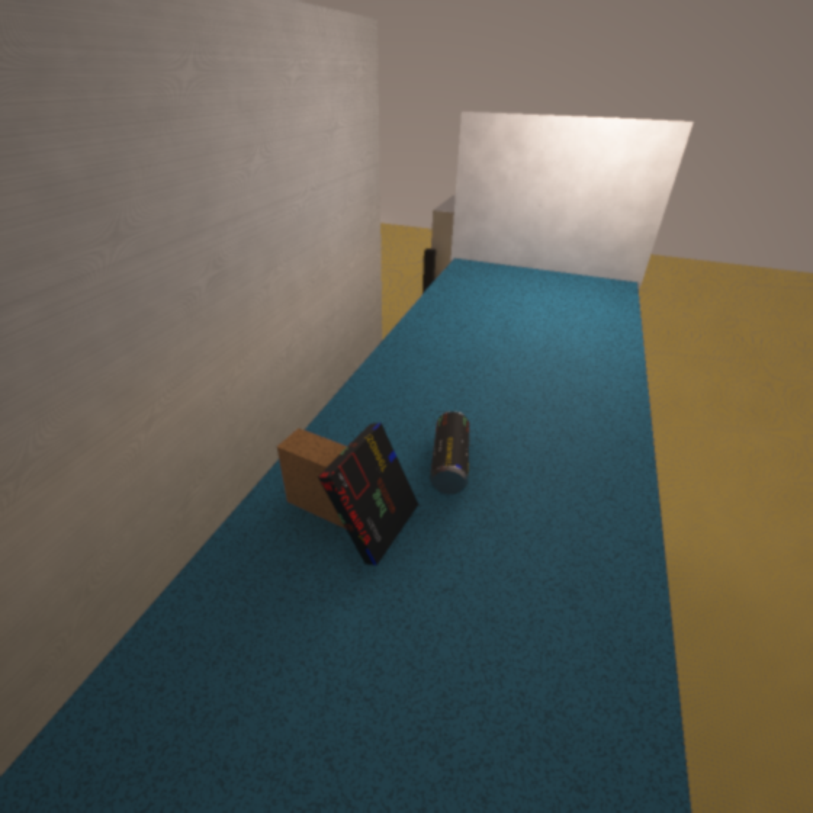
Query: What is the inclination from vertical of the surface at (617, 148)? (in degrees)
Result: 0°.
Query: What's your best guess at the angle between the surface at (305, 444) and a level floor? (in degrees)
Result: 0°.
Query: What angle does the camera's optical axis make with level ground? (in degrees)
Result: 36°.
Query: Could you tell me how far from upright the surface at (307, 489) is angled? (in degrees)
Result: 0°.
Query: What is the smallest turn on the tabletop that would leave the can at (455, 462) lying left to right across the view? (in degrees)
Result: 83°.
